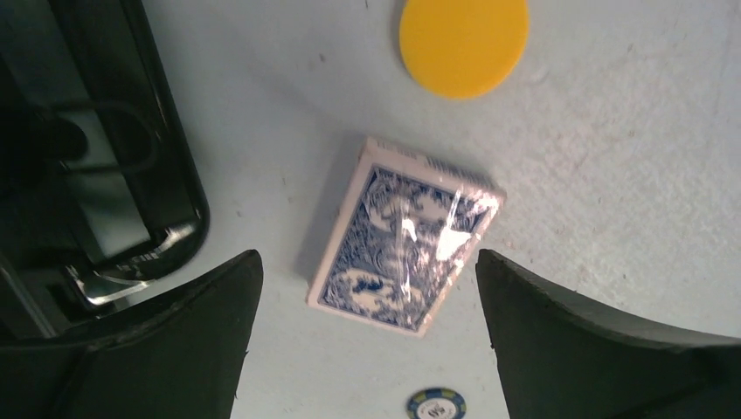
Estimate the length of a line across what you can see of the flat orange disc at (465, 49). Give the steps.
Physical size ≈ 5.0 cm
Edge pixels: (399, 49), (524, 49)
Size in the image = 524 - 399 = 125 px
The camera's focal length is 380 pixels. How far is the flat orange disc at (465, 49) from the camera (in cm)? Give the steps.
Depth = focal length · physical size / size in the image = 380 · 5.0 / 125 = 15.2 cm
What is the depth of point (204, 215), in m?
0.176
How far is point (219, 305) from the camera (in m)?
0.107
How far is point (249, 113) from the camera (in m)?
0.165
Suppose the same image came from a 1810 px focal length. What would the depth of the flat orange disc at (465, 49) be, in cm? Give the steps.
Depth = focal length · physical size / size in the image = 1810 · 5.0 / 125 = 72.4 cm
